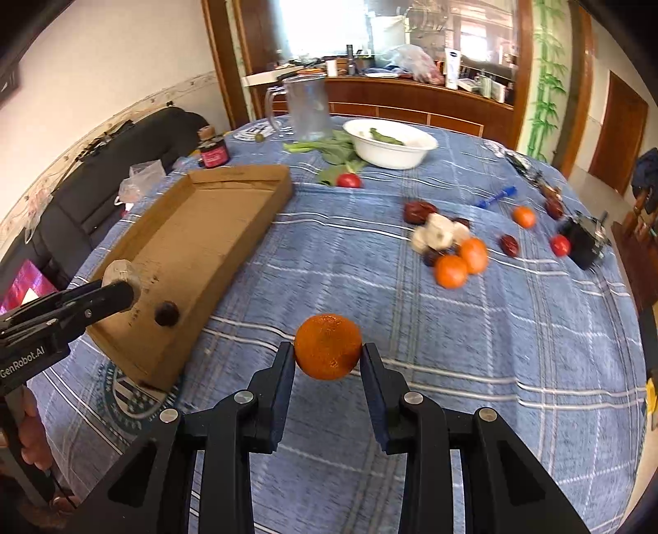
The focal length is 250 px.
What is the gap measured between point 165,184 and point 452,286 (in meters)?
0.533

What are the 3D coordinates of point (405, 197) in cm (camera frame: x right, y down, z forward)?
(9.9, -10.6, 29.0)

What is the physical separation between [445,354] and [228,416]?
0.566 feet

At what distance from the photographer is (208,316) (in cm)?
21.8

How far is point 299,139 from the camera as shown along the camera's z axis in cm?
43.2

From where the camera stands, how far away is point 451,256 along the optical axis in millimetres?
213

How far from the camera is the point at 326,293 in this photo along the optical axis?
0.229 meters

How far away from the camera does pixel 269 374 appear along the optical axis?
0.301 ft

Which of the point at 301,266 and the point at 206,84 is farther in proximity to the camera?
the point at 206,84

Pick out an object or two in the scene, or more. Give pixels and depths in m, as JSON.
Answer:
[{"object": "orange", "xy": [328, 346], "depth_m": 0.110}]

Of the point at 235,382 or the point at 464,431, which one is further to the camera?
the point at 235,382

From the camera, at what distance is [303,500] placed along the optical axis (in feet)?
0.407

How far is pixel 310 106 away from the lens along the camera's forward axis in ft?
1.226

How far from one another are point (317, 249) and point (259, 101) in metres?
1.252

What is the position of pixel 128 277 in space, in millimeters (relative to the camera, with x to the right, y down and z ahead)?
(-132, -4, 133)

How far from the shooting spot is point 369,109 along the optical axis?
2.596 feet

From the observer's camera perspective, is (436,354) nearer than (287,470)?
No

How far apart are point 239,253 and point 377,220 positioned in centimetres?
15.9
